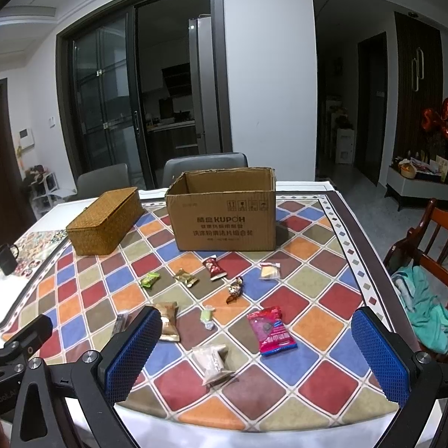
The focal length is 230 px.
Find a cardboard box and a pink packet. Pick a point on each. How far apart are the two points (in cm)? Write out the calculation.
Cardboard box: at (223, 210), depth: about 46.5 cm
Pink packet: at (267, 324), depth: about 34.3 cm
Gap in the image plane: about 21.0 cm
Depth gap = 46.5 - 34.3 = 12.2 cm
Total distance = sqrt(gap in the image plane^2 + depth gap^2) = sqrt(21.0^2 + 12.2^2) = 24.3 cm
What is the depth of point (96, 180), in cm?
97.4
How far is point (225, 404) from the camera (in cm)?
25.1
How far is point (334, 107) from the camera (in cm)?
337.9
